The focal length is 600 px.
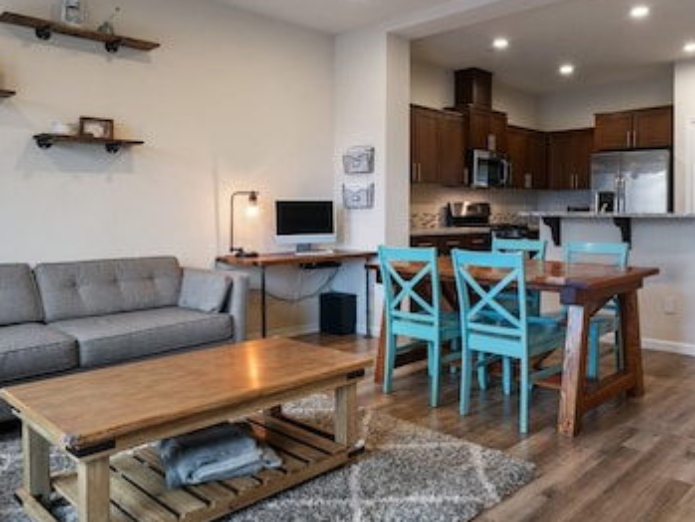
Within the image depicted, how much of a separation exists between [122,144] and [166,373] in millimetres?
2304

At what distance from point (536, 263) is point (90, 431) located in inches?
103

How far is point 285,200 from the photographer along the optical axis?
5.25m

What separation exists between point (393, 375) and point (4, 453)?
2068 mm

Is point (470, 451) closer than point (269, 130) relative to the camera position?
Yes

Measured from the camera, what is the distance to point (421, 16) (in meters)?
4.71

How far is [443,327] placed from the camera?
3.40 meters

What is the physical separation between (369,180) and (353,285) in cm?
102

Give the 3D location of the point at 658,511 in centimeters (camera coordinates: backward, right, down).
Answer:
(-212, 115, 92)

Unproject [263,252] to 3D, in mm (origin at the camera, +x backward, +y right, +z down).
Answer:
(-5162, -672, -85)

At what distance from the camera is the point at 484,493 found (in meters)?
2.30

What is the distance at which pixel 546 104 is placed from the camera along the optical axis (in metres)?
8.10

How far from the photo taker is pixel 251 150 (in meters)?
5.05

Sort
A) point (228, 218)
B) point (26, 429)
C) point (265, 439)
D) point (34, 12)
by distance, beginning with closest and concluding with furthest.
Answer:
point (26, 429) → point (265, 439) → point (34, 12) → point (228, 218)

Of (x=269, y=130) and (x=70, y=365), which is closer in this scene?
(x=70, y=365)

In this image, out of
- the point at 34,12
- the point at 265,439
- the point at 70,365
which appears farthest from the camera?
the point at 34,12

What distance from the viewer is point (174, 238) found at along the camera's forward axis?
4659mm

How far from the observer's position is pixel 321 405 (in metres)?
3.45

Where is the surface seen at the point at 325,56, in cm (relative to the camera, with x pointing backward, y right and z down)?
(-547, -18, -187)

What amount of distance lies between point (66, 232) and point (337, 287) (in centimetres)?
235

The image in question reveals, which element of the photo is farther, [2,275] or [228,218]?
[228,218]

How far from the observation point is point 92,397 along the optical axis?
2255 millimetres

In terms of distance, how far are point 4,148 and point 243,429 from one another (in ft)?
8.12
